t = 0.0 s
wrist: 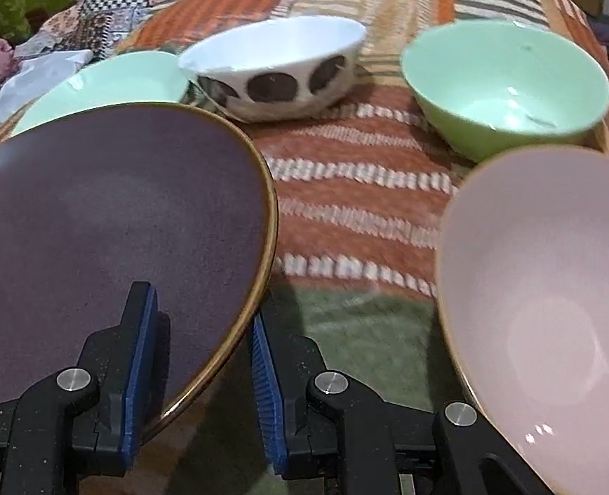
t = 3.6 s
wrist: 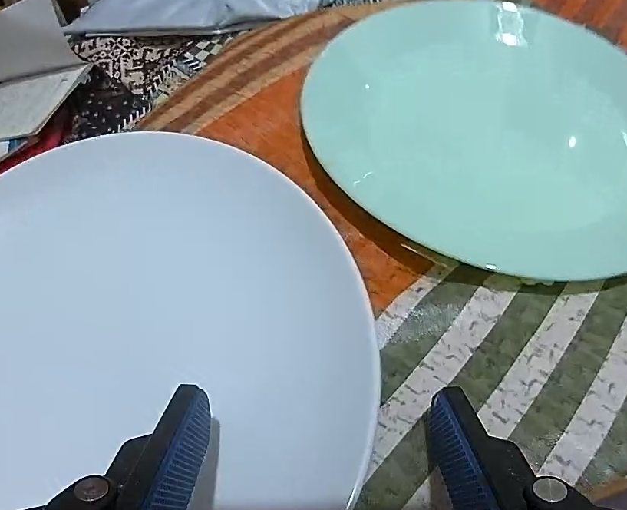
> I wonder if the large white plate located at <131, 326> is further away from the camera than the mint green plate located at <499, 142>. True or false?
false
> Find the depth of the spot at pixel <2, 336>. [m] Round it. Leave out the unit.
0.15
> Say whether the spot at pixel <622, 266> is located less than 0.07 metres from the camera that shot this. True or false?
false
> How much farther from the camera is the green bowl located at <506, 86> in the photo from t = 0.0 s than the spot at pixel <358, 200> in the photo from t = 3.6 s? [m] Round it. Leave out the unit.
0.13
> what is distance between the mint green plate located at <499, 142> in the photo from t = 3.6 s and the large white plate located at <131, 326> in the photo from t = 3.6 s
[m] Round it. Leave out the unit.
0.16
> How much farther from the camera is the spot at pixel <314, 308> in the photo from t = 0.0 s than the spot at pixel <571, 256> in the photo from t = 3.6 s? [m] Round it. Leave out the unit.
0.05
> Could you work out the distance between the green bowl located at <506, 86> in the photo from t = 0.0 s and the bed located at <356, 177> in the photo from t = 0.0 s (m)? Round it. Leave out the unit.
0.16
